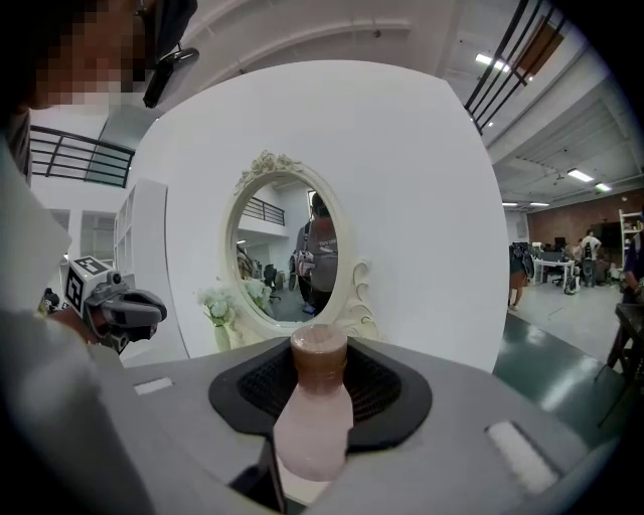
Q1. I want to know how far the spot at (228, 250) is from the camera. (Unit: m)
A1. 0.564 metres

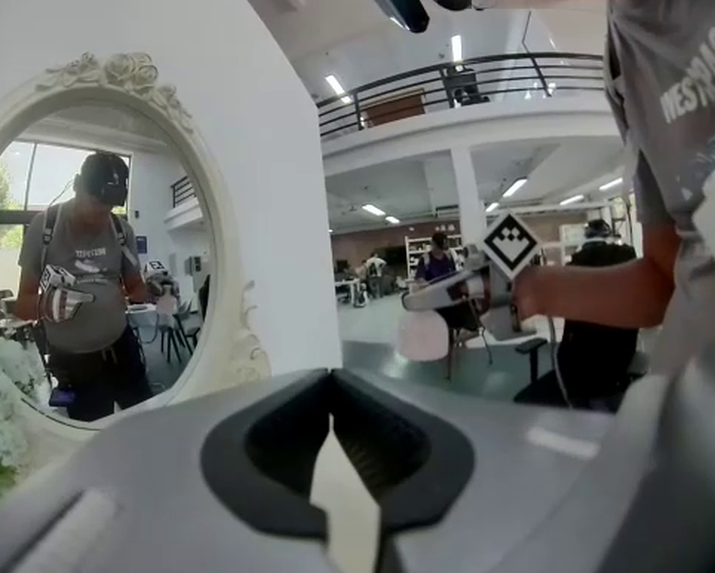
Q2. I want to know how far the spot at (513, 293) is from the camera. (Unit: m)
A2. 0.258 metres

